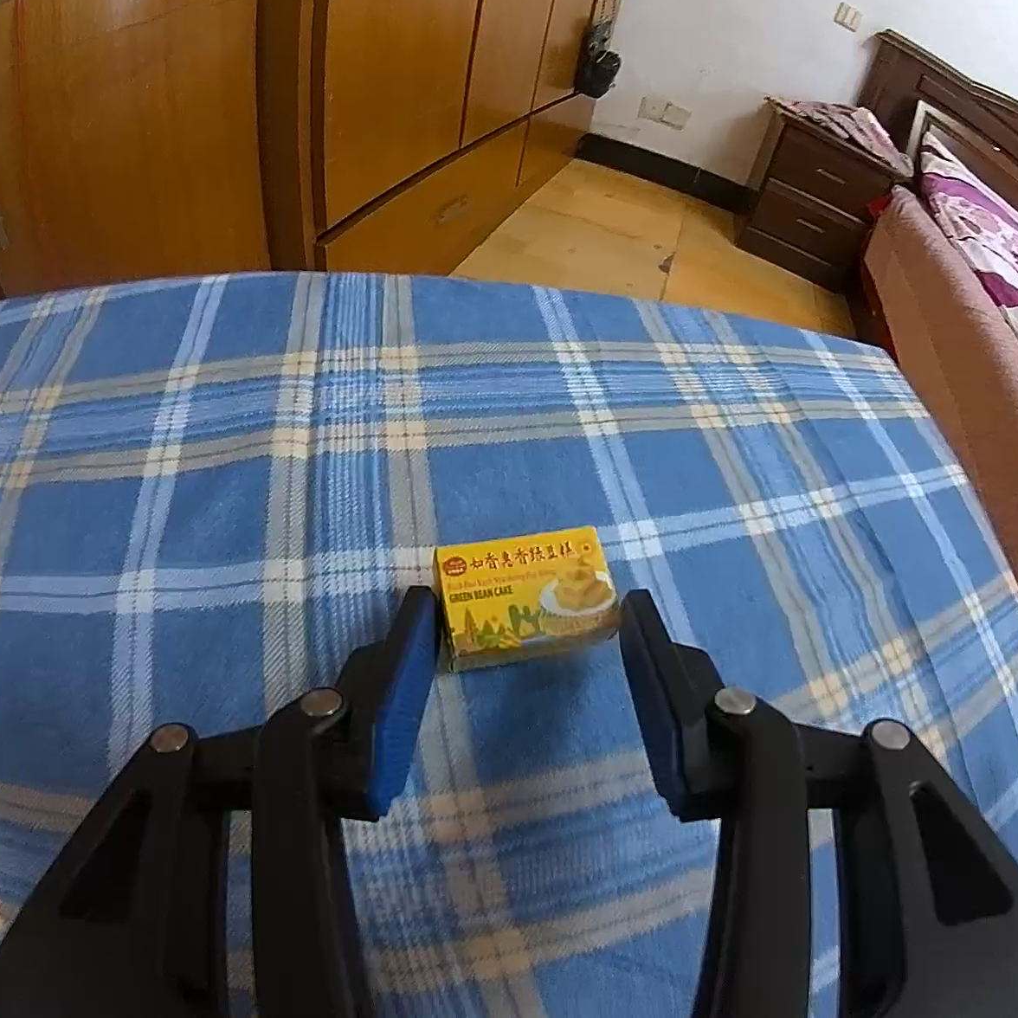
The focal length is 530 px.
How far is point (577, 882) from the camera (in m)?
0.096
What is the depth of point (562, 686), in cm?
12.8
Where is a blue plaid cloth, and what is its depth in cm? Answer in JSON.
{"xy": [196, 499], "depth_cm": 13.7}
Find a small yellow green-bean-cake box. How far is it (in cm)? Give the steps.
Location: (525, 599)
Opposite edges: (442, 610), (610, 576)
Apparent size = sqrt((610 - 442)^2 + (610 - 576)^2) = 171 px
Physical size: about 3.9 cm
Depth = focal length * physical size / apparent size = 530 * 3.9 / 171 = 12.1 cm
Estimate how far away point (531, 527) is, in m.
0.156
